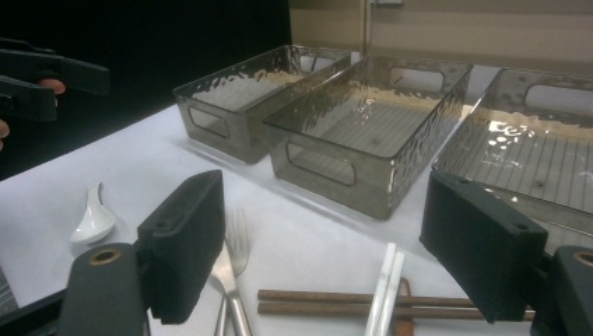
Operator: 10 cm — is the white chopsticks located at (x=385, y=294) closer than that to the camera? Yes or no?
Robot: no
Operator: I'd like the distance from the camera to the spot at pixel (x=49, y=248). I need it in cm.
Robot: 31.9 cm
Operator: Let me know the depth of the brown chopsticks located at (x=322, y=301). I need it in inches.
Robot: 9.2 in
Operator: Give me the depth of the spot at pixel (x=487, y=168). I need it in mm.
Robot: 344 mm
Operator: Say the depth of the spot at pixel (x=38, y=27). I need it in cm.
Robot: 44.2 cm
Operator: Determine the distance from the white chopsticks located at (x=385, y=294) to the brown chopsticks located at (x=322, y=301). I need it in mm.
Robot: 47 mm
